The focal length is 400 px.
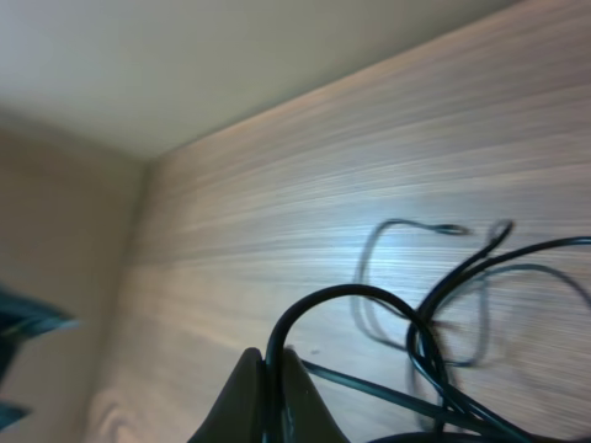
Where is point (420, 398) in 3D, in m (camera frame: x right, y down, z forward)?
(0.108, 0.153, 0.352)

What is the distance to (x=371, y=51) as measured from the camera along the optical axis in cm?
49.3

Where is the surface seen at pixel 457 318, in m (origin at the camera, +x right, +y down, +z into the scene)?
(0.137, 0.082, 0.347)

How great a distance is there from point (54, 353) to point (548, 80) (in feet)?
3.357

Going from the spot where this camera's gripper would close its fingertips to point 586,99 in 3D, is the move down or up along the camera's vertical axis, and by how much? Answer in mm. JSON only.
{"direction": "up", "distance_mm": 129}

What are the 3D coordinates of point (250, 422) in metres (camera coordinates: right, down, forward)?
(-0.007, 0.031, 0.061)

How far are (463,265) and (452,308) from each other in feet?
0.126

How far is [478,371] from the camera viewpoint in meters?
0.324

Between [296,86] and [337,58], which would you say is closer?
[337,58]

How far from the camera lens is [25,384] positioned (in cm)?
83.6

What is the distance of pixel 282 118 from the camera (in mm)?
617

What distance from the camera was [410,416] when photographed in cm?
35.5

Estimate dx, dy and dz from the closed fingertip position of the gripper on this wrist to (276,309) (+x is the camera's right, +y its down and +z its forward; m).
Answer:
(-0.020, 0.080, 0.424)

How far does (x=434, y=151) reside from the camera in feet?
1.328

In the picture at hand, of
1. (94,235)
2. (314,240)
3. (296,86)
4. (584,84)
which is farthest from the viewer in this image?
(94,235)

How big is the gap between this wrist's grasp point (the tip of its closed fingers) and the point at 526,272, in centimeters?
28.8

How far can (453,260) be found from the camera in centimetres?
36.2

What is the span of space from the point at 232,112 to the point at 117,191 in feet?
1.513

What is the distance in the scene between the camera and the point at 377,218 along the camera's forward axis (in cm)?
43.6

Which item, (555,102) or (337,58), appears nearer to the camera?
(555,102)

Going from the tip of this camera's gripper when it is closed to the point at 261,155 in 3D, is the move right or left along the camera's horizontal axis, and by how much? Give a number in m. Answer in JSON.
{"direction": "left", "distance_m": 0.049}

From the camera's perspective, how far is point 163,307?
0.768 meters

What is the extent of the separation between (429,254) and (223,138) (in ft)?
1.600

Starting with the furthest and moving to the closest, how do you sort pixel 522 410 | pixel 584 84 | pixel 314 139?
pixel 314 139 → pixel 584 84 → pixel 522 410

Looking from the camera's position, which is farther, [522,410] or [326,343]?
[326,343]

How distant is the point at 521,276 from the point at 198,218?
1.824 ft
